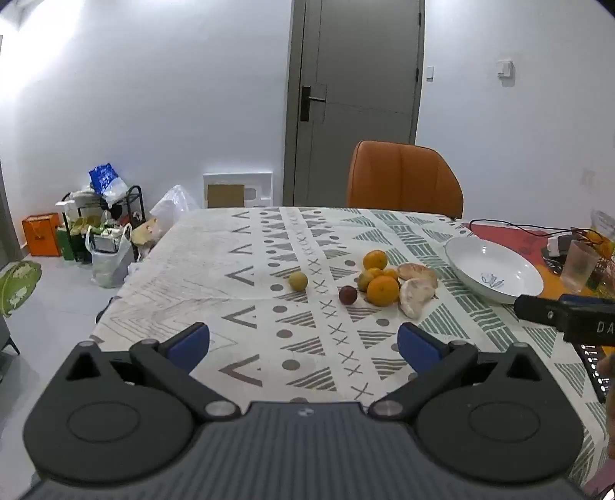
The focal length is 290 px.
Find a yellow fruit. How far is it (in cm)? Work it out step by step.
Pixel: (383, 290)
Edge pixels: (383, 275), (383, 306)
Size in pixels = 306 - 275 = 31 px
Physical size: about 4.0 cm
Depth = focal length * physical size / size in pixels = 290 * 4.0 / 31 = 37.4 cm
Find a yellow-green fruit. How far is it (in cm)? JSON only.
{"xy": [298, 280], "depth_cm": 39.0}
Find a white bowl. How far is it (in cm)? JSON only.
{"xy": [494, 271], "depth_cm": 46.0}
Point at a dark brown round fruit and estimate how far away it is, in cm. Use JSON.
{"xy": [346, 294], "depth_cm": 37.1}
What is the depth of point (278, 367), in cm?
27.4
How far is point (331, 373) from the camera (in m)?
0.271
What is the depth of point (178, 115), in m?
1.526
